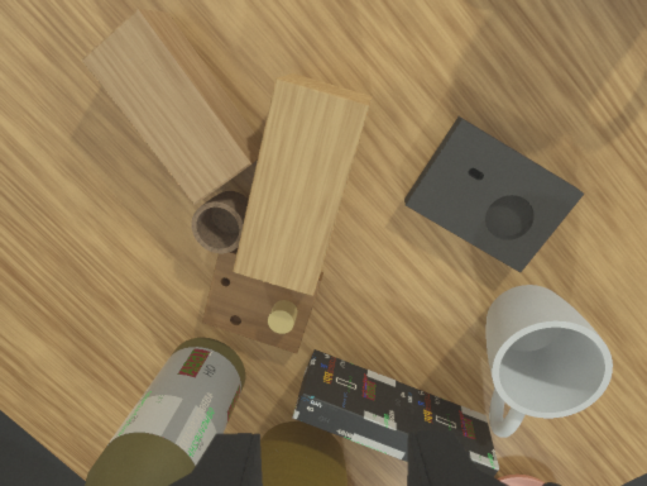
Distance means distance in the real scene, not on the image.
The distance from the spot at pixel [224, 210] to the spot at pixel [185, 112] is 3.4 inches.
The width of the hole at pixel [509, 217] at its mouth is 1.2 inches.
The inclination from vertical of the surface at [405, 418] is 0 degrees.
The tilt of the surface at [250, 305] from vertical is 90 degrees.
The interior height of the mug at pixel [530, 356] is 2.5 inches.
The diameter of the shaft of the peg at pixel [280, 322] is 0.8 inches.
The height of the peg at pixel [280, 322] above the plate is 0.6 inches.
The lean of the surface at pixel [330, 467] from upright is 6 degrees.
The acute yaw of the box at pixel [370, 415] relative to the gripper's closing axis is 21 degrees.
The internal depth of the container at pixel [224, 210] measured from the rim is 1.1 inches.
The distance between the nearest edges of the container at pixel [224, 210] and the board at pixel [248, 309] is 0.2 inches.
